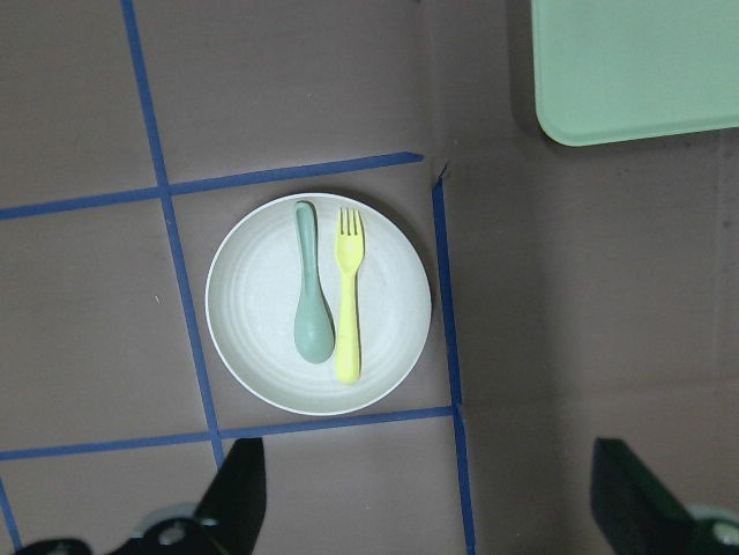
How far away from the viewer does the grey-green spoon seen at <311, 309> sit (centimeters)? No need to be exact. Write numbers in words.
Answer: Fifty centimetres.
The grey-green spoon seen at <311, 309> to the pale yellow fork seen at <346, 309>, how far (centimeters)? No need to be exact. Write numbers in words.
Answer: Three centimetres.
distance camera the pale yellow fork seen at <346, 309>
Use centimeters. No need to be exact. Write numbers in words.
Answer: Fifty centimetres.
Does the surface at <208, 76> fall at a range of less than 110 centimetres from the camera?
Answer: Yes.
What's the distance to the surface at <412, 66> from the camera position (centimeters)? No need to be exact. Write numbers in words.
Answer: Forty-six centimetres.
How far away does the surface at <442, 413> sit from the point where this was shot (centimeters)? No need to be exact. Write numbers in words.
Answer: Fifty-three centimetres.
